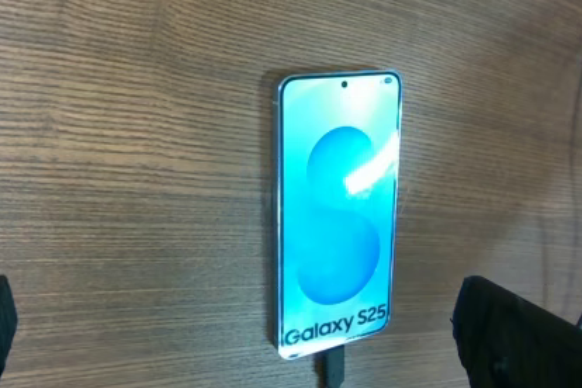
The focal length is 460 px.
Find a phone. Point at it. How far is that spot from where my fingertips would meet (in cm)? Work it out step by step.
Where the fingertips would meet: pixel (235, 300), depth ≈ 9.5 cm
Phone: pixel (338, 125), depth ≈ 21.9 cm
Ahead = object depth - fingertip depth = 21.9 - 9.5 = 12.4 cm
Right of the fingertips ≈ 4.8 cm
Down from the fingertips ≈ -4.0 cm
Distance = sqrt(ahead^2 + right^2 + down^2) = sqrt(12.4^2 + 4.8^2 + (-4.0)^2) = 13.9 cm
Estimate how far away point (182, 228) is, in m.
0.205
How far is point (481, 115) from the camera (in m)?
0.272
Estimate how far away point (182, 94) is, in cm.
19.4
